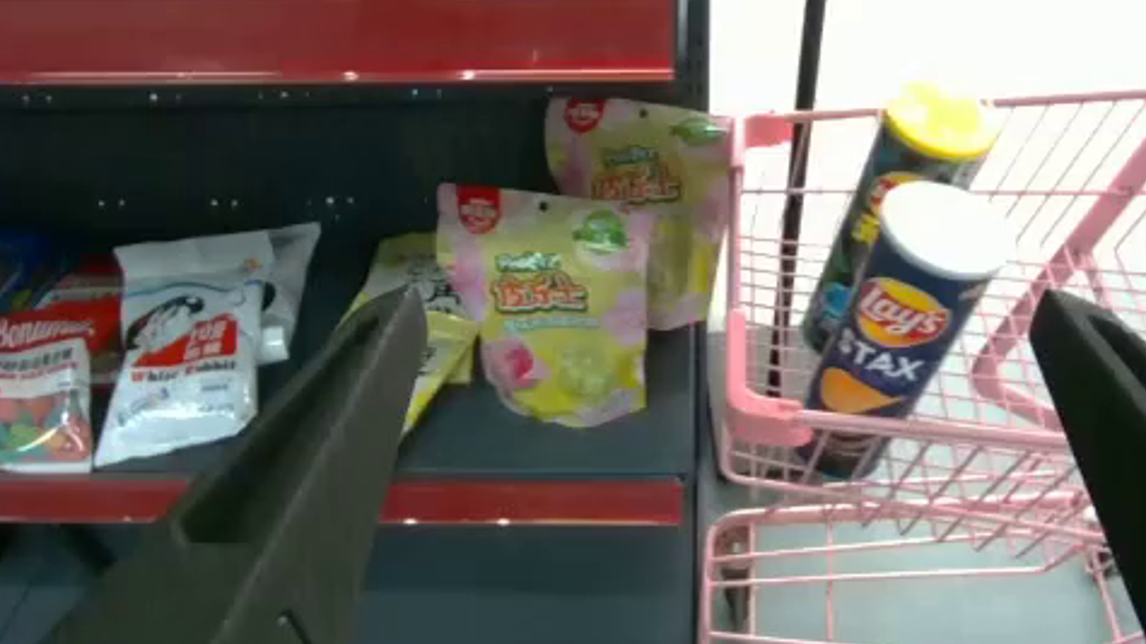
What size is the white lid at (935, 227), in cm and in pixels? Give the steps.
Actual size ~ 6.8 cm
Opposite edges: (882, 209), (1012, 253)
Size in pixels = sqrt((1012 - 882)**2 + (253 - 209)**2) = 137 px
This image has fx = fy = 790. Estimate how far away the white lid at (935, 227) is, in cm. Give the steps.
Depth = focal length * actual size / size in pixels = 790 * 6.8 / 137 = 39.2 cm
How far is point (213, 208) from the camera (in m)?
0.823
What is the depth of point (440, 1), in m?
0.344
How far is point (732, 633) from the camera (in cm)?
94.6
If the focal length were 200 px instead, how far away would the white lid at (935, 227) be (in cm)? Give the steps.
Depth = focal length * actual size / size in pixels = 200 * 6.8 / 137 = 9.9 cm
